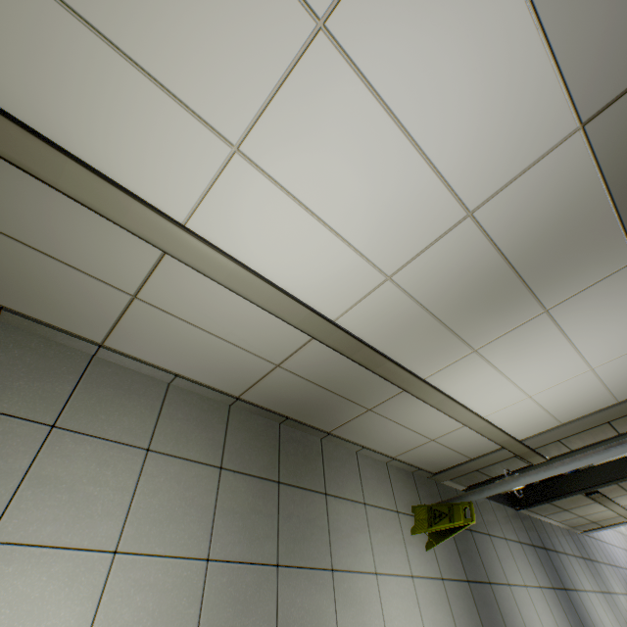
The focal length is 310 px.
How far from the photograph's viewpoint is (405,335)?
209 cm

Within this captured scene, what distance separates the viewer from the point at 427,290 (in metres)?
1.84

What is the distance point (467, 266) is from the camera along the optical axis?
1.74m

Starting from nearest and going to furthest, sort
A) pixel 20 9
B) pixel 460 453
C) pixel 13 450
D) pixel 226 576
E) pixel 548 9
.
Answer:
pixel 20 9
pixel 548 9
pixel 13 450
pixel 226 576
pixel 460 453

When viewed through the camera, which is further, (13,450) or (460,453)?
(460,453)

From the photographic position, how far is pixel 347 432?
9.78ft

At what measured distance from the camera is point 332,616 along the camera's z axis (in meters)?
2.08

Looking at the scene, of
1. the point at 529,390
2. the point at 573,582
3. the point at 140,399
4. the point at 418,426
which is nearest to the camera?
the point at 140,399

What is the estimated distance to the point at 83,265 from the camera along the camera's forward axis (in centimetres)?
157

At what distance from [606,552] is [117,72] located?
11988mm

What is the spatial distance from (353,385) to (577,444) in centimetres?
302

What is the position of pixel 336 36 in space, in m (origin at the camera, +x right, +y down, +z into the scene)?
(0.08, -0.93, 1.05)

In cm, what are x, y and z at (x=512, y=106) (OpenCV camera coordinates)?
(78, -81, 122)

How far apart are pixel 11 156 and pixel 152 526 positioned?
1835 mm

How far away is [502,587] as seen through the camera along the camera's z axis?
363cm

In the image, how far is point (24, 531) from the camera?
1366 mm

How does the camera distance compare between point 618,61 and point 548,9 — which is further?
point 618,61

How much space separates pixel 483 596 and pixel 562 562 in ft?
11.0

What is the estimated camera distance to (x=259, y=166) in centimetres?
131

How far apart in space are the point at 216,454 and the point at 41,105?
2040mm

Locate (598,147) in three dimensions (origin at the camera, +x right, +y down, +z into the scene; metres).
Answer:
(1.22, -0.71, 1.35)

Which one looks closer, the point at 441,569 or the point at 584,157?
the point at 584,157

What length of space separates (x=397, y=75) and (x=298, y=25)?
38cm
